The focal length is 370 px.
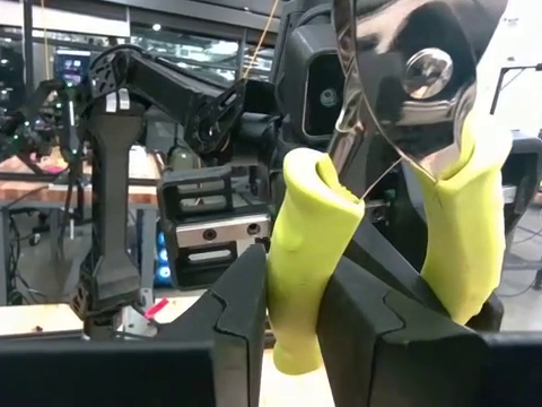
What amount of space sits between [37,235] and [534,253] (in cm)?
407.9

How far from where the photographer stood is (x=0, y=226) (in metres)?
1.359

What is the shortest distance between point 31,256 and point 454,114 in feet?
9.702

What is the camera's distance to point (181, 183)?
15.6 cm

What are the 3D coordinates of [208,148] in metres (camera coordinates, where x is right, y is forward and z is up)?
(-0.049, 0.288, 0.043)

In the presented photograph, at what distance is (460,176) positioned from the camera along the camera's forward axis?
7.8cm

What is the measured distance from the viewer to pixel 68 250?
262.7 centimetres

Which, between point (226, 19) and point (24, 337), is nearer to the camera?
point (24, 337)

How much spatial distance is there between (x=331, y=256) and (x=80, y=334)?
0.633 meters

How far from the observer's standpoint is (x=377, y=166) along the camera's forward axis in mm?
75

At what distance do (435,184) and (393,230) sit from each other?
0.083 m

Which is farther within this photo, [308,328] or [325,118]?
[325,118]

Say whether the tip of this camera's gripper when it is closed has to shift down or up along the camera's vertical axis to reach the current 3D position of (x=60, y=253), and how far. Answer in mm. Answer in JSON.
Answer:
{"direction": "down", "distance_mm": 339}

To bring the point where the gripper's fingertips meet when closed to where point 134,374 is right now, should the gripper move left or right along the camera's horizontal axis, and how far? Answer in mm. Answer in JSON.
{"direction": "left", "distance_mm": 20}

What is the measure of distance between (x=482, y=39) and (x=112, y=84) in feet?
1.456

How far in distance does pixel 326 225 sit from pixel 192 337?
0.115ft

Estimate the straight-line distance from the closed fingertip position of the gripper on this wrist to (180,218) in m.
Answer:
0.070

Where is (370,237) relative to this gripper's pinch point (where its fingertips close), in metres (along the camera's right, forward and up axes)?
(0.029, 0.024, 0.005)

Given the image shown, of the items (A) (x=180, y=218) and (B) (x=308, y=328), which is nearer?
(B) (x=308, y=328)

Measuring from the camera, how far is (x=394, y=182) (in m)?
0.164

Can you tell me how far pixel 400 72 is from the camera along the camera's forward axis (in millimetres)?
67

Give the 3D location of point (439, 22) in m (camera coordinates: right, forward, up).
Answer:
(0.029, 0.063, 0.031)

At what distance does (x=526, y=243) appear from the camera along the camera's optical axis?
3268 mm

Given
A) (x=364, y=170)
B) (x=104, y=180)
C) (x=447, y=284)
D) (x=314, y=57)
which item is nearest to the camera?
(x=364, y=170)

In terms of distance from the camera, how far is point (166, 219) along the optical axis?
0.519 feet

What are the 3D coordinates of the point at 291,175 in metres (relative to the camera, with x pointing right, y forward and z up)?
(0.004, 0.076, 0.006)

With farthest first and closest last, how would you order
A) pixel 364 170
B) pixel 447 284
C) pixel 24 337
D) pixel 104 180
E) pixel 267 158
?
pixel 24 337 → pixel 104 180 → pixel 267 158 → pixel 447 284 → pixel 364 170
